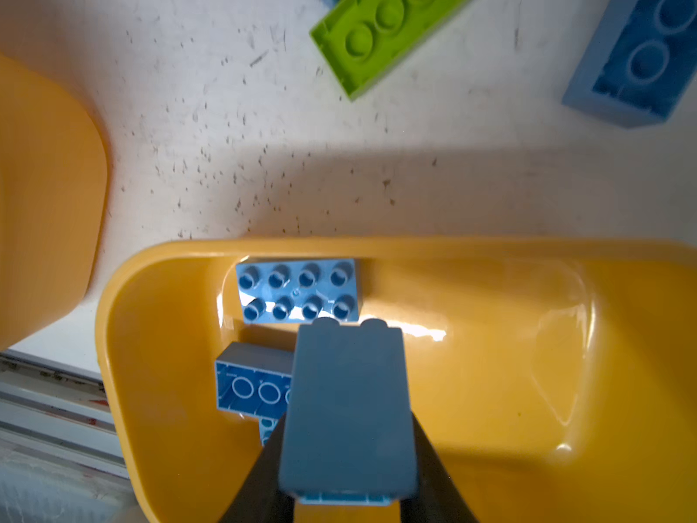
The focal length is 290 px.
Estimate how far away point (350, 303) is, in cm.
14.5
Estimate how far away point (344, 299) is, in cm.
14.5
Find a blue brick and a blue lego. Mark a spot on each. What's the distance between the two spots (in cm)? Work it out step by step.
Blue brick: pixel (289, 291), depth ~ 15.1 cm
Blue lego: pixel (350, 416), depth ~ 7.8 cm
Offset in the image plane ~ 3.8 cm
Depth offset = 15.1 - 7.8 = 7.3 cm
Straight-line distance = sqrt(offset in the image plane**2 + depth offset**2) = sqrt(3.8**2 + 7.3**2) = 8.2 cm
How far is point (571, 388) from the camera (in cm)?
16.2
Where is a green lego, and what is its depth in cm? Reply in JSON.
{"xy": [367, 33], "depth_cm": 12.8}
